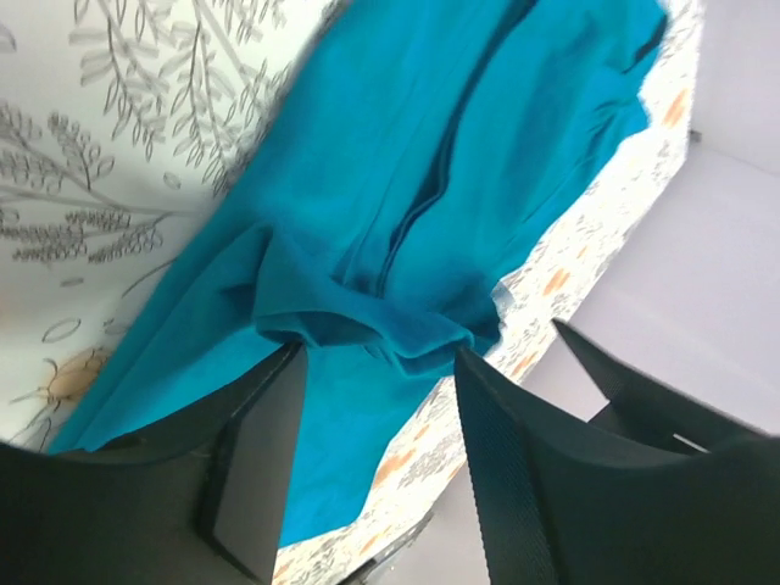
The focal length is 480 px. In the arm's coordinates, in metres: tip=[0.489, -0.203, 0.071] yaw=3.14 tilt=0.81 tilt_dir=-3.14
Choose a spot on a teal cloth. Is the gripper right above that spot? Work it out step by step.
Teal cloth: at (443, 127)
Spot straight below the gripper: (276, 273)
Gap right in the picture: about 0.085 m
Gap up in the picture: about 0.023 m
Picture right, in the arm's axes = (cos(yaw), sin(yaw)) = (cos(3.14), sin(3.14)) = (-1.000, 0.002)
Picture up, in the arm's axes = (-sin(yaw), cos(yaw)) = (-0.002, -1.000)
Move = gap right * picture right + gap up * picture up = 0.085 * (-1.000, 0.002) + 0.023 * (-0.002, -1.000) = (-0.085, -0.023) m
Goal = tip + move = (0.489, -0.203) + (-0.085, -0.023) = (0.404, -0.226) m
Length of the move = sqrt((-0.085)^2 + (-0.023)^2) = 0.088 m
Lined up (within 0.02 m)? 0.088 >= 0.02, so no
